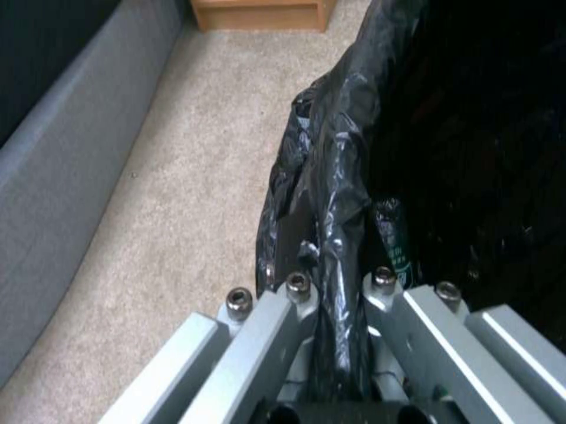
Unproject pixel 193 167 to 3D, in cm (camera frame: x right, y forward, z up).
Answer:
(-19.2, 61.5, 8.1)

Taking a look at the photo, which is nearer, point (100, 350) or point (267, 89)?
point (100, 350)

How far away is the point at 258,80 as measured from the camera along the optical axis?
0.703 meters

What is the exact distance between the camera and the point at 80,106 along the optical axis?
1.746 feet

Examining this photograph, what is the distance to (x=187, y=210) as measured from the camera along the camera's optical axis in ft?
1.855

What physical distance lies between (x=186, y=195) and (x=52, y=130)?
234 mm

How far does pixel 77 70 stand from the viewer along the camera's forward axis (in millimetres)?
528

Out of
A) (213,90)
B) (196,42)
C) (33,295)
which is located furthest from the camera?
(196,42)

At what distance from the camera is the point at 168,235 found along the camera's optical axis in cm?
54.7

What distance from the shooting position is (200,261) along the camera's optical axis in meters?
0.507

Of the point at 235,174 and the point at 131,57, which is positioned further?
the point at 131,57

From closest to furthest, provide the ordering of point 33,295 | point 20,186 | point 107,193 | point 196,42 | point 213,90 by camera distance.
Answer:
point 20,186 < point 33,295 < point 107,193 < point 213,90 < point 196,42

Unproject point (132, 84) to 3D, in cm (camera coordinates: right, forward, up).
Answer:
(-35.7, 67.0, 23.7)

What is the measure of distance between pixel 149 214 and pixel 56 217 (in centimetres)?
15.2

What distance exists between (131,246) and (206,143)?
0.735 feet

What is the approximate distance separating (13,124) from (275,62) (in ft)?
1.726

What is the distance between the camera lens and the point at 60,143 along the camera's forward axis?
1.632ft

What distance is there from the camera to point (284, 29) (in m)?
0.782

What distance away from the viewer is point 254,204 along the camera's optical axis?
1.754ft

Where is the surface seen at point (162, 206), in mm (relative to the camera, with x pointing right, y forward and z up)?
(-247, 585, 18)

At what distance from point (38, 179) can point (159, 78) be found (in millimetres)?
413

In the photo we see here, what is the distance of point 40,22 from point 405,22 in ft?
2.004

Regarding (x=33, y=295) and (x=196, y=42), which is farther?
(x=196, y=42)
